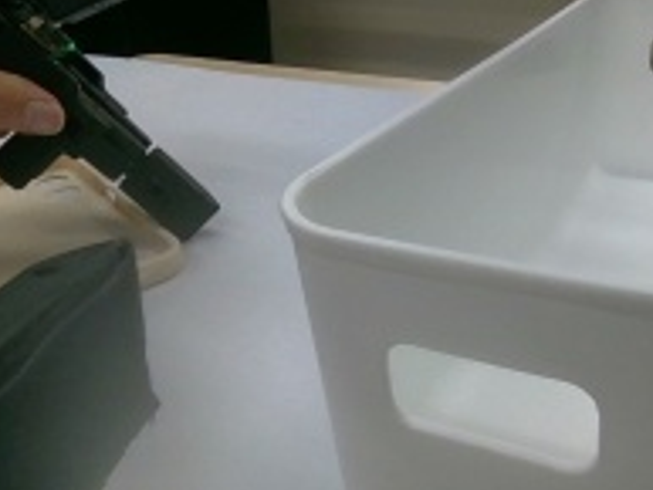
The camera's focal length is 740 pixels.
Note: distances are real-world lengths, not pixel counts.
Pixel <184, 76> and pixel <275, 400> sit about 430 millimetres from each other.
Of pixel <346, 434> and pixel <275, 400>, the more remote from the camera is pixel <275, 400>.
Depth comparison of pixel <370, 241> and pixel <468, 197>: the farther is pixel <468, 197>.
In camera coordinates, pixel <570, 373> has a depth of 123 millimetres.
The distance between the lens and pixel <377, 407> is 156 millimetres.
